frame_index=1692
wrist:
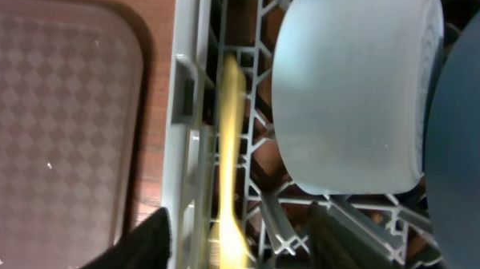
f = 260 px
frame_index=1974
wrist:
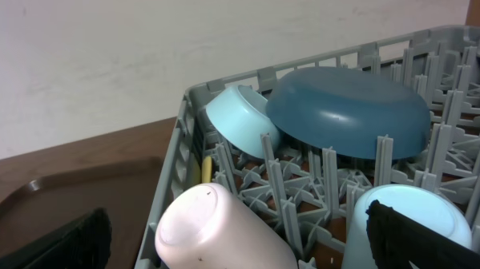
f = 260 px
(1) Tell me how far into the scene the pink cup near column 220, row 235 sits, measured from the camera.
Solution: ~5.6 in
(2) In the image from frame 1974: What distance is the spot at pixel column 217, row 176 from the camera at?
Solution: ~14.1 in
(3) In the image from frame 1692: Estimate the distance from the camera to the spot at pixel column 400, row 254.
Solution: ~8.0 in
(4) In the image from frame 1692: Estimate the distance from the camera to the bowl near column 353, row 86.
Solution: ~4.0 in
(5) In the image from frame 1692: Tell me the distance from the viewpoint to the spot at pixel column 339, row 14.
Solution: ~4.1 in
